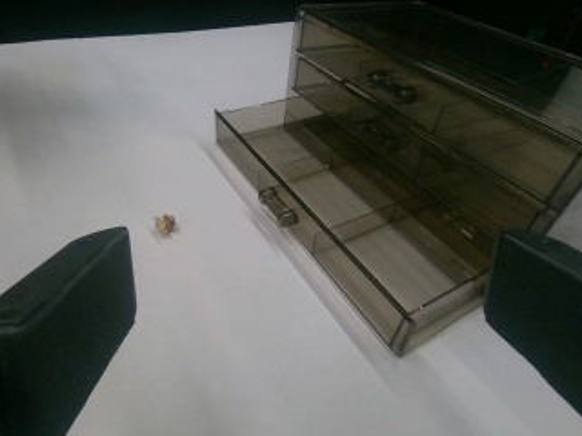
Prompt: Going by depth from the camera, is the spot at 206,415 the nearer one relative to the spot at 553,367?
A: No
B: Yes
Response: A

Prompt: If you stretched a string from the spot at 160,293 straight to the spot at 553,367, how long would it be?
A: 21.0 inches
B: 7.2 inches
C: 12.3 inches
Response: B

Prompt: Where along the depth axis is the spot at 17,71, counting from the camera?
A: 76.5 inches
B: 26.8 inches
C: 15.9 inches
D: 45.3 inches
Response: C

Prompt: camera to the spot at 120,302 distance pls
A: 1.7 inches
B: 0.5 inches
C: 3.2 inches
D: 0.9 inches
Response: C

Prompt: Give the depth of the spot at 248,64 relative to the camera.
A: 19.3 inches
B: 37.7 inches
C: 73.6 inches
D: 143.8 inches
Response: A

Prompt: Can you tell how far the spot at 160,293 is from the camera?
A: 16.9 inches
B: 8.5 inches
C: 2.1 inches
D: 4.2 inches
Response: B

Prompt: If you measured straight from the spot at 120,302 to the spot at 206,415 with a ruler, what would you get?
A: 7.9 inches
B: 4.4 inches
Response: B

